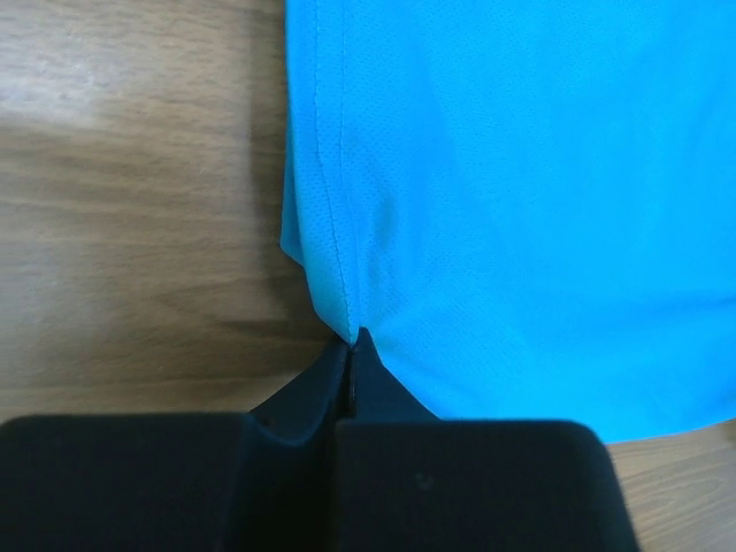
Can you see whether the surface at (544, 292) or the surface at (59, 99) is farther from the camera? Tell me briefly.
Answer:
I think the surface at (544, 292).
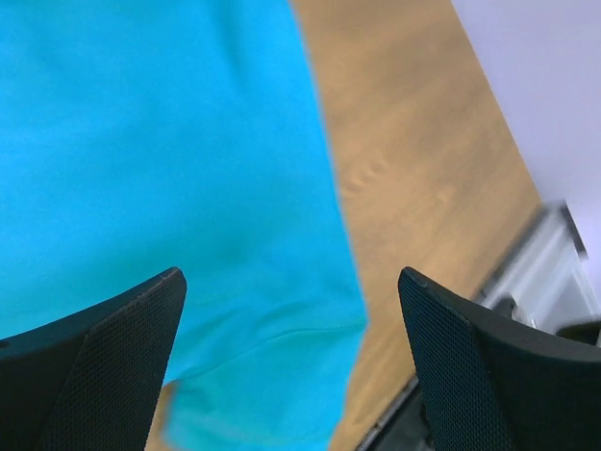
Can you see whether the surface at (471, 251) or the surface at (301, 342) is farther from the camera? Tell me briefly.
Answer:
I think the surface at (471, 251).
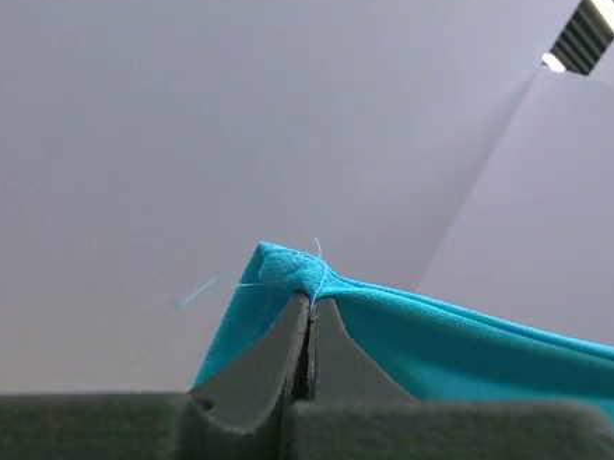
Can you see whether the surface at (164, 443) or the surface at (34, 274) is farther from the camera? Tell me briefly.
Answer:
I think the surface at (34, 274).
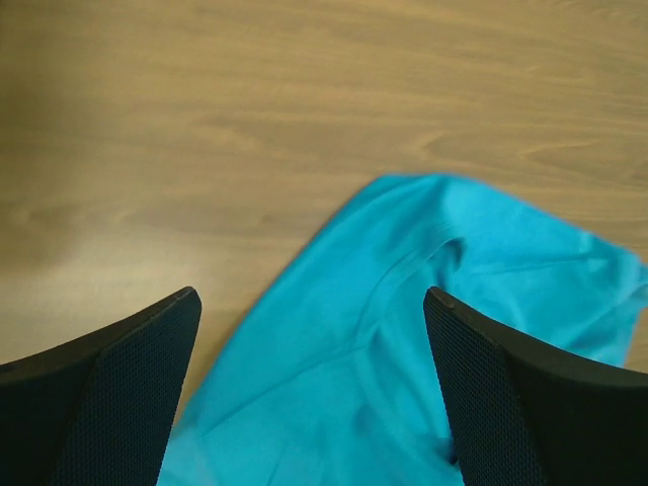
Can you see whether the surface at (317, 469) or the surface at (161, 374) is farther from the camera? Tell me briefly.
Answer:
I think the surface at (317, 469).
